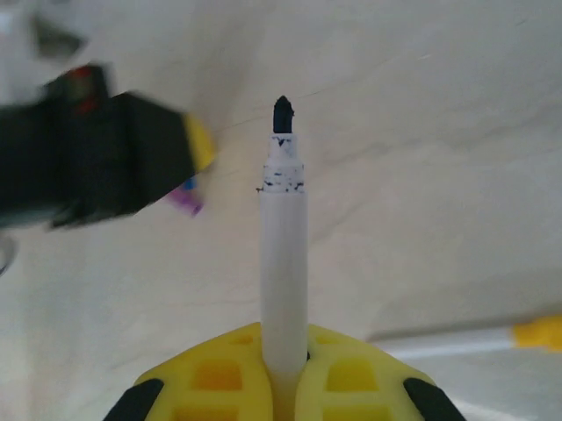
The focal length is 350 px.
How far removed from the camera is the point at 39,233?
1.217ft

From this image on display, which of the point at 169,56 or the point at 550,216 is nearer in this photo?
the point at 550,216

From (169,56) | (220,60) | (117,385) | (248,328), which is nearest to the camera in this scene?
(248,328)

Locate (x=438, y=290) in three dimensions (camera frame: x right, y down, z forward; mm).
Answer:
(81, 40, 172)

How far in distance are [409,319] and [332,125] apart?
11.3 cm

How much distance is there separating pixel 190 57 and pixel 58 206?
144 mm

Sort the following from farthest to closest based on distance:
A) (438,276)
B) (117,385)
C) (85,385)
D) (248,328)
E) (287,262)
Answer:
(85,385)
(117,385)
(438,276)
(248,328)
(287,262)

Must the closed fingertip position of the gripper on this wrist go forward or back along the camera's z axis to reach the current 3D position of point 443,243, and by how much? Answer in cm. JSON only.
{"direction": "forward", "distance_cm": 7.6}

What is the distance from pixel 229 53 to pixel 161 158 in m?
0.093

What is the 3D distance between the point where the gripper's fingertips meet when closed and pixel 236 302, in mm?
151

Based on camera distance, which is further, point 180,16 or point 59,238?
point 59,238

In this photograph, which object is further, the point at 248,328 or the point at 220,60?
the point at 220,60

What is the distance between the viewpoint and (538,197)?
14.9 cm

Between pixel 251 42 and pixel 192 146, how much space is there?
77mm

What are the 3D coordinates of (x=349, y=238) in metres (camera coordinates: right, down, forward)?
(0.040, 0.015, 0.194)

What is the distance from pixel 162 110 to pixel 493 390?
0.216 meters

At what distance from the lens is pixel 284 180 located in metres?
0.063

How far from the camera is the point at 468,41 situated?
0.157 m

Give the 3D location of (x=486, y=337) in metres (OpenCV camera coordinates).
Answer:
(0.100, 0.060, 0.163)

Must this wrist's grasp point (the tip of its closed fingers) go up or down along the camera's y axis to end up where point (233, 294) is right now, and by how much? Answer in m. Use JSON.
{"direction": "down", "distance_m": 0.022}

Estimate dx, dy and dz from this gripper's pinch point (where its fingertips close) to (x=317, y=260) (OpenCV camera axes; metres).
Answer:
(0.022, -0.006, 0.112)

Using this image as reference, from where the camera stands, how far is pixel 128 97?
16.4 cm

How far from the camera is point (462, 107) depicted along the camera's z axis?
16.1 centimetres

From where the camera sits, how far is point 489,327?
0.162 meters

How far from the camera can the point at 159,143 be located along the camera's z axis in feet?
0.590

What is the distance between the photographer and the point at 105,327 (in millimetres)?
320

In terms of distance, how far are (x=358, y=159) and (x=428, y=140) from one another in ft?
0.117
